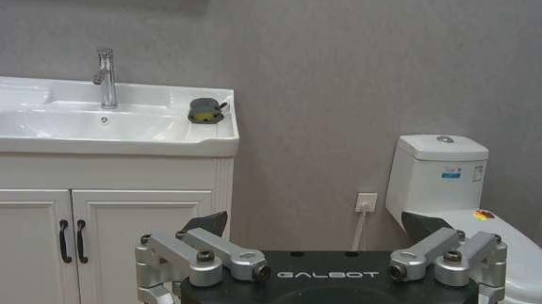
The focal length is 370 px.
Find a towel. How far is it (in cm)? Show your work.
Pixel: (207, 109)
Edges: (188, 111), (221, 111)
Span in pixels = 221 - 188 = 33 px
Real span ≈ 10.4 cm
Depth = focal length · real span / span in pixels = 370 · 10.4 / 33 = 116.6 cm
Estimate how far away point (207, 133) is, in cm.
105.8
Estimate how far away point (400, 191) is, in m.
1.494
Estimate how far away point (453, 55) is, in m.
1.466
